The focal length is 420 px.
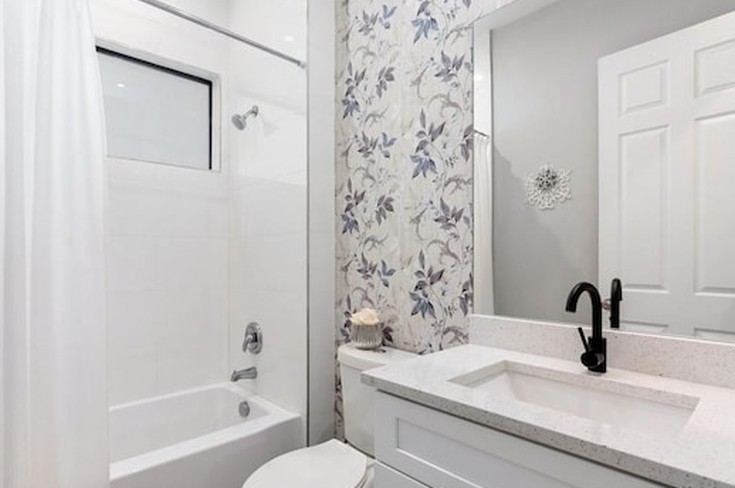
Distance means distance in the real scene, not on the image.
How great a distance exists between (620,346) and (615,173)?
0.43m

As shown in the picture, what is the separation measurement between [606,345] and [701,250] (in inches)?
11.7

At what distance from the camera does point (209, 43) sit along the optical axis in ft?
7.43

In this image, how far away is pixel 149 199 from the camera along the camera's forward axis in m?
2.04

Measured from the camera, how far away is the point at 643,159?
105 centimetres

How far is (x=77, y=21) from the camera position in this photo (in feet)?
4.40

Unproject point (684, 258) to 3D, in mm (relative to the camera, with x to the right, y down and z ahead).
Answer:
(727, 35, 992)

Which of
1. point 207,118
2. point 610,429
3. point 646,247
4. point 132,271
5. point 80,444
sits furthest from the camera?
point 207,118

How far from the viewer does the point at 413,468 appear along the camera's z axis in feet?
2.95

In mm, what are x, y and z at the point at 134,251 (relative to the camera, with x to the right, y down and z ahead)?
(-1123, 39, 1988)

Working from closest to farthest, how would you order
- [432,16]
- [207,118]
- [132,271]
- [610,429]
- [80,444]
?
1. [610,429]
2. [80,444]
3. [432,16]
4. [132,271]
5. [207,118]

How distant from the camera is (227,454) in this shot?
1.56m

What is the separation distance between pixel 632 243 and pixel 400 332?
82cm

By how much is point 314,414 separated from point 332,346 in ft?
0.96

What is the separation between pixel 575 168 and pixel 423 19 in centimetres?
79

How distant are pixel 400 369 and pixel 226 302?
1537 mm

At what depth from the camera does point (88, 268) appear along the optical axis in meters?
1.28

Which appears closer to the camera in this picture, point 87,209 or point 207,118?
point 87,209

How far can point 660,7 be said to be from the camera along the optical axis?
41.0 inches

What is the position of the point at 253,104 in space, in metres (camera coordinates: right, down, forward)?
(-0.58, -0.70, 2.12)

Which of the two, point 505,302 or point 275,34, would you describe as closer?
point 505,302

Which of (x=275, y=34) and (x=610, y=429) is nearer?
(x=610, y=429)

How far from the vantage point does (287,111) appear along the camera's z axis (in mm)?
1911
